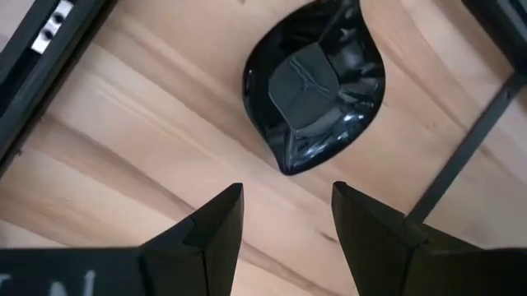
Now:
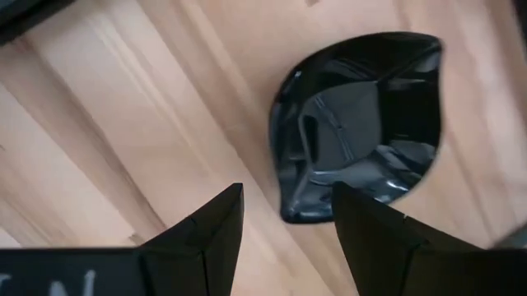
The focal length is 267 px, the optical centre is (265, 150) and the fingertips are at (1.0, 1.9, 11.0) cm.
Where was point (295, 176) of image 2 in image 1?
[283, 139]
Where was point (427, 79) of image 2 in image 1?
[357, 27]
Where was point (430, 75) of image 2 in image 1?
[358, 22]
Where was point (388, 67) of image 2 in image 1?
[322, 27]
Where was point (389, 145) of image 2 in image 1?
[341, 89]
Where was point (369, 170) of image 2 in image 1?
[333, 114]
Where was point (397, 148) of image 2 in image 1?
[346, 89]
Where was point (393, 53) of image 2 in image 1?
[322, 14]
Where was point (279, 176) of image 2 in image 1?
[270, 145]
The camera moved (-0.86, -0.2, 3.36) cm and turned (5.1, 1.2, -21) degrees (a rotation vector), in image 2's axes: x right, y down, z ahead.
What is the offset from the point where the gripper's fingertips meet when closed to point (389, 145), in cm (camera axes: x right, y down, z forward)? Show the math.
Match in image 1: (341, 89)
Lens distortion: small
With the camera's turn undone = (341, 89) rotated by (-5.1, -1.2, 21) degrees = (346, 143)
Shift in x = 346 - 389 = -43 px
Pixels from centre = 346 - 265 = 81 px
Depth = (focal length × move right - pixels from centre × move ahead) / shift = (267 × (-0.86) - 81 × 3.36) / (-43) = (-229.62 - 272.16) / (-43) = -501.78 / (-43) = 11.7 cm
Right of the camera = (x - centre x) × depth / focal length = (389 - 265) × 11.7 / 267 = 5.4 cm
Down from the camera = (y - centre y) × depth / focal length = (145 - 150) × 11.7 / 267 = -0.2 cm
Offset = (right, down, depth) - fingertips = (5.4, -0.2, 11.7) - (1.0, 1.9, 11.0) = (4.4, -2.1, 0.7) cm
Between the fingers? maybe
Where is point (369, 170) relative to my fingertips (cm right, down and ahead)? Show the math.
Match in image 1: (333, 114)
Lens distortion: small
With the camera's turn undone = (333, 114) rotated by (-5.1, -1.2, 21) degrees = (331, 163)
Shift in x = 331 - 369 = -38 px
Pixels from centre = 331 - 265 = 66 px
Depth = (focal length × move right - pixels from centre × move ahead) / shift = (267 × (-0.86) - 66 × 3.36) / (-38) = (-229.62 - 221.76) / (-38) = -451.38 / (-38) = 11.9 cm
Right of the camera = (x - centre x) × depth / focal length = (369 - 265) × 11.9 / 267 = 4.6 cm
Down from the camera = (y - centre y) × depth / focal length = (170 - 150) × 11.9 / 267 = 0.9 cm
Offset = (right, down, depth) - fingertips = (4.6, 0.9, 11.9) - (1.0, 1.9, 11.0) = (3.6, -1.0, 0.9) cm
Between the fingers? maybe
